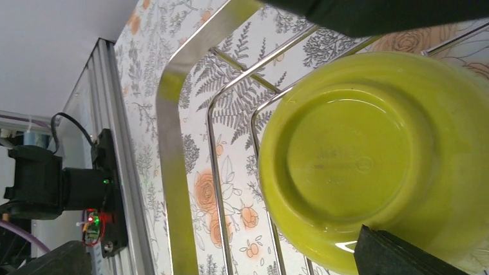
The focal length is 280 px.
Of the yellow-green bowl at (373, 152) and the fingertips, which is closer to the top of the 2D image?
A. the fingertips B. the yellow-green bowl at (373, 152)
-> B
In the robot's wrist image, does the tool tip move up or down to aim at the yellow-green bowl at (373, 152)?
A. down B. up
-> B
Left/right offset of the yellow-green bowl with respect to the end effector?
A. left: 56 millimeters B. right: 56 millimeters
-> B
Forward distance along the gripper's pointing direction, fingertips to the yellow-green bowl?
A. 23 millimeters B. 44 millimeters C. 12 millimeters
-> A
